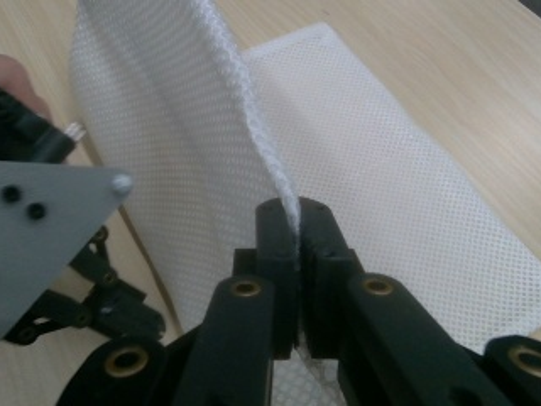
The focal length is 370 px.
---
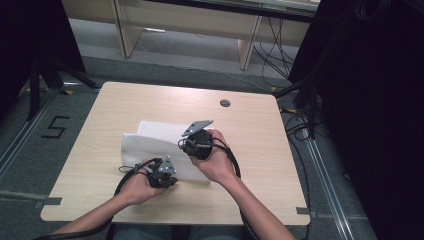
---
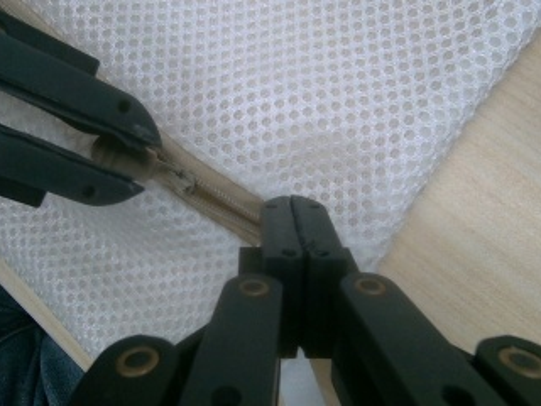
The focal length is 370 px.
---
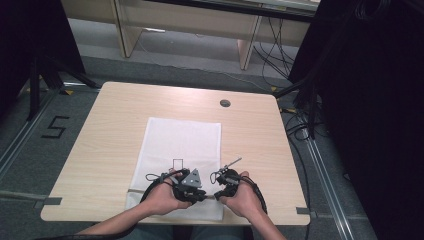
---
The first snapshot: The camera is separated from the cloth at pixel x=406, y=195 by 0.272 metres.
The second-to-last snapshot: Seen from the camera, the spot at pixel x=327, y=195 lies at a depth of 0.108 metres.
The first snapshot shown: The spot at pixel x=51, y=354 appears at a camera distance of 0.208 metres.
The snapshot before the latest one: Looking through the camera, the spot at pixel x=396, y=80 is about 0.109 metres away.
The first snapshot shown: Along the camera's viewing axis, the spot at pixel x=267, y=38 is 0.330 metres out.
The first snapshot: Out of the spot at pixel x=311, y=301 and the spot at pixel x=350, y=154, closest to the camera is the spot at pixel x=311, y=301.
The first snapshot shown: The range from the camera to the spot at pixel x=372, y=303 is 0.066 metres.
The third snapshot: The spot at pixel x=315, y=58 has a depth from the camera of 0.114 metres.
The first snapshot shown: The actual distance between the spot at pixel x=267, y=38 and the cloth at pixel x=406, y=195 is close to 0.185 metres.
